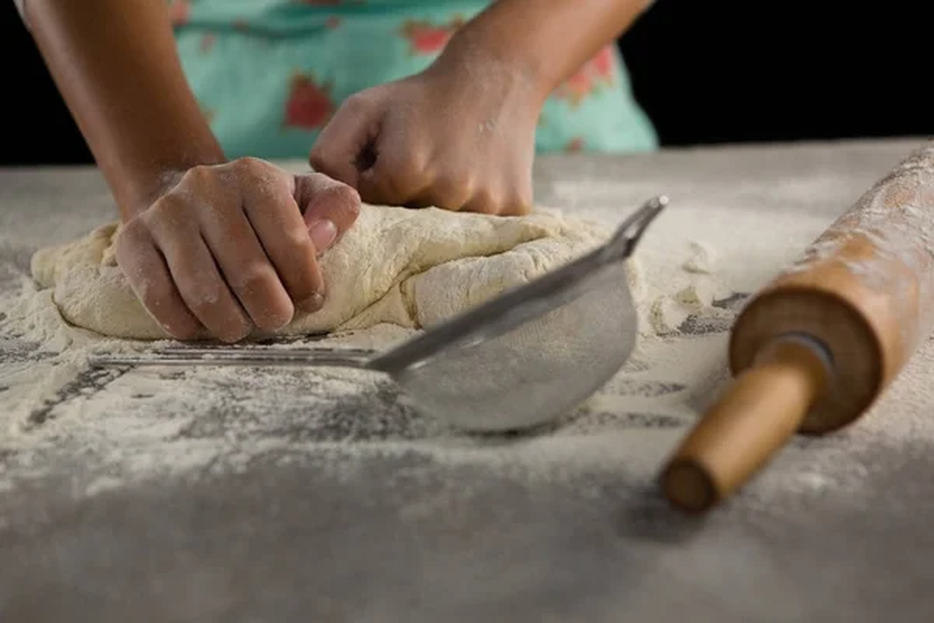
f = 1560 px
> The sieve handle near x=242, y=357 — depth?
[1] 616 millimetres
[2] 2260 millimetres
[3] 1180 millimetres
1
> For this image, determine the depth of the rolling pin handle near x=747, y=422.
[1] 509 millimetres
[2] 723 millimetres
1
> I need the depth offset of the dough near x=355, y=271 relative to the point at x=598, y=419, please.
[1] 21 millimetres
[2] 36 millimetres
[3] 98 millimetres
[4] 59 millimetres
3
> Give me the range from the camera to the point at x=151, y=332.
[1] 395 millimetres
[2] 685 millimetres
2
> Looking at this photo, is the point at x=203, y=401 or the point at x=754, y=533 farther from where the picture was taken?
[1] the point at x=754, y=533
[2] the point at x=203, y=401
2
> Measure the point at x=598, y=419 to the dough near x=355, y=271, straight line.
[1] 150 millimetres
[2] 71 millimetres
1
